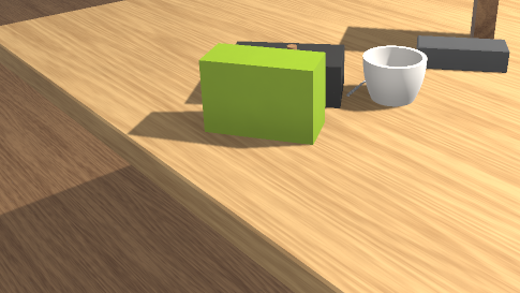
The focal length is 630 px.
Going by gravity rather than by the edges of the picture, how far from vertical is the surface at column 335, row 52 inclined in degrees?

90 deg.

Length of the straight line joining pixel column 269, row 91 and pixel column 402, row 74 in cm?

13.6 centimetres.

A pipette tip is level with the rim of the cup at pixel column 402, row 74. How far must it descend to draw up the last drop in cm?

4.2 centimetres.

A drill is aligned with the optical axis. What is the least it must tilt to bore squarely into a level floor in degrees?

61 deg.

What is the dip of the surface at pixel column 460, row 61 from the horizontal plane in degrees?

90 deg.

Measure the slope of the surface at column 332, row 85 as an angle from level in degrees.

90 deg.

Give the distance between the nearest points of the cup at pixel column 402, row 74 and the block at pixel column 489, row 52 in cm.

5.5 centimetres.

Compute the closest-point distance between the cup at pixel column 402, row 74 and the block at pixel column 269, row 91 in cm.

5.8 centimetres.

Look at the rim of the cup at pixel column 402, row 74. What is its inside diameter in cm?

5.4 centimetres.

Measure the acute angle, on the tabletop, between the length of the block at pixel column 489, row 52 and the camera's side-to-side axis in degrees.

13 deg.

